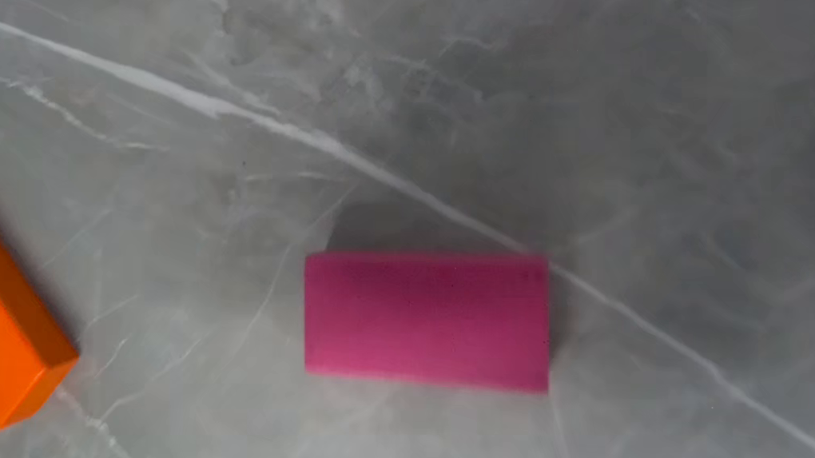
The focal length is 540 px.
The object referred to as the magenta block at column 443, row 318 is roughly 59 mm long.
